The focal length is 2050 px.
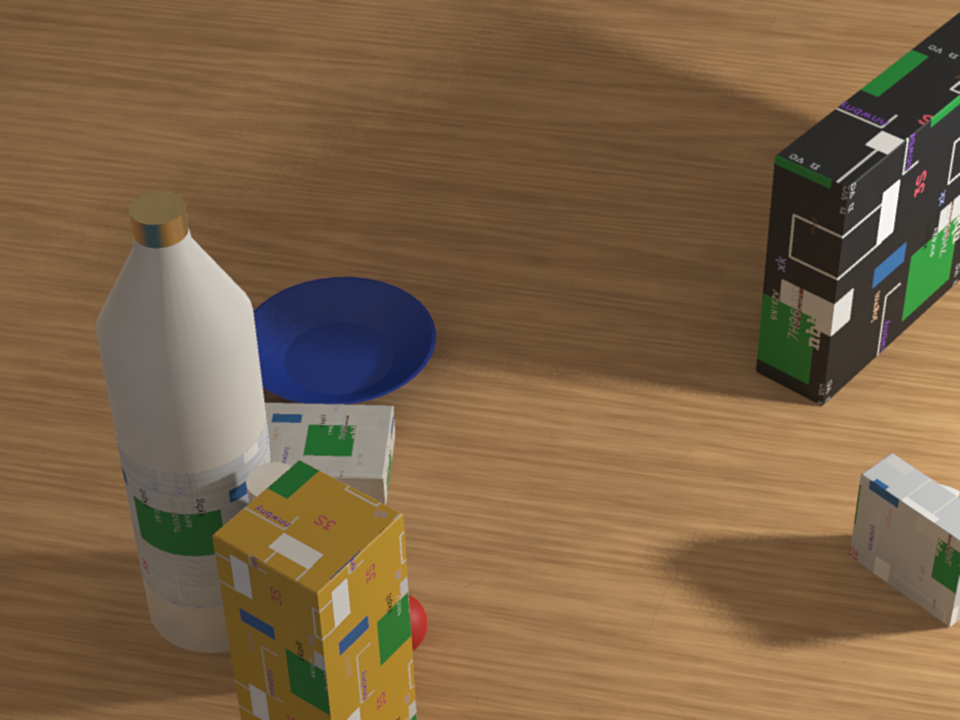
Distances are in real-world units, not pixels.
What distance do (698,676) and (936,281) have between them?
0.402 meters

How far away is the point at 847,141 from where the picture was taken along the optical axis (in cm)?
134.0

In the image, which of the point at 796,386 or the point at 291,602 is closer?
the point at 291,602

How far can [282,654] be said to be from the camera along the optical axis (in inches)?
42.10

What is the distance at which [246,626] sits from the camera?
1.077 m

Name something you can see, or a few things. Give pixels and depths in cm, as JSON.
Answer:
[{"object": "bottle", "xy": [181, 413], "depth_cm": 113.7}]

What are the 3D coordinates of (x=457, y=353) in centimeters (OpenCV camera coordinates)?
(-1.6, -0.5, 147.7)

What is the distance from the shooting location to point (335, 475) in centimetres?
134.4

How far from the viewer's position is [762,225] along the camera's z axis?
158.3 centimetres

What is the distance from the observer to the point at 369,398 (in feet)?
4.626

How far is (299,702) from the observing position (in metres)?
1.087

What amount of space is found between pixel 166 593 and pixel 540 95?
0.651m

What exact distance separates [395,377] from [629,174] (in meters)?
0.310

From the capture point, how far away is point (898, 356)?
1464mm

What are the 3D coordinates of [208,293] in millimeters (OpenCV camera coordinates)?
(-148, -36, 1118)

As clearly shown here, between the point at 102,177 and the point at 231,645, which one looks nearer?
the point at 231,645

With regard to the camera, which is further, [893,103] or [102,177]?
[102,177]

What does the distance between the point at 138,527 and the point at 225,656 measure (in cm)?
10.5
